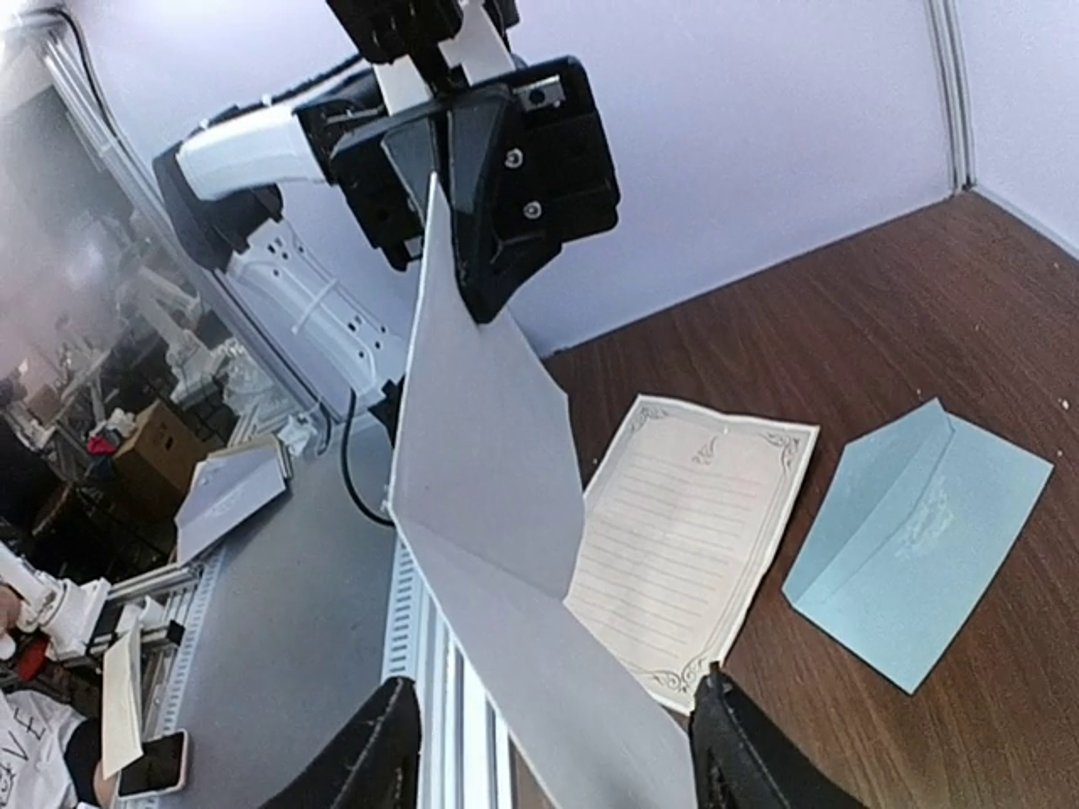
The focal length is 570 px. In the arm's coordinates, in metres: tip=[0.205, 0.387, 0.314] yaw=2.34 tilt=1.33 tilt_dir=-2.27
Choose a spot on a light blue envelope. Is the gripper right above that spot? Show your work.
Light blue envelope: pixel (931, 498)
Going straight down, the gripper lands: below the picture
Offset right in the picture ≈ 0.194 m
Offset up in the picture ≈ 0.202 m
Picture right, in the arm's axes = (cos(yaw), sin(yaw)) = (cos(2.34), sin(2.34)) = (-0.696, 0.718)
Picture up, in the arm's axes = (-sin(yaw), cos(yaw)) = (-0.718, -0.696)
Move = offset right × picture right + offset up × picture up = 0.194 × (-0.696, 0.718) + 0.202 × (-0.718, -0.696) = (-0.280, -0.001) m
Goal = tip + move = (0.205, 0.387) + (-0.280, -0.001) = (-0.075, 0.386) m
Length of the move = √((-0.280)² + (-0.001)²) = 0.280 m
Lined up (within 0.02 m)? 0.280 ≥ 0.02, so no
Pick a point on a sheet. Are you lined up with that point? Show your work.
Sheet: pixel (695, 487)
Going straight down, the gripper lands: below the picture
Offset right in the picture ≈ 0.013 m
Offset up in the picture ≈ 0.288 m
Picture right, in the arm's axes = (cos(yaw), sin(yaw)) = (cos(2.34), sin(2.34)) = (-0.696, 0.718)
Picture up, in the arm's axes = (-sin(yaw), cos(yaw)) = (-0.718, -0.696)
Move = offset right × picture right + offset up × picture up = 0.013 × (-0.696, 0.718) + 0.288 × (-0.718, -0.696) = (-0.216, -0.191) m
Goal = tip + move = (0.205, 0.387) + (-0.216, -0.191) = (-0.011, 0.196) m
Length of the move = √((-0.216)² + (-0.191)²) = 0.288 m
Lined up (within 0.02 m)? 0.288 ≥ 0.02, so no
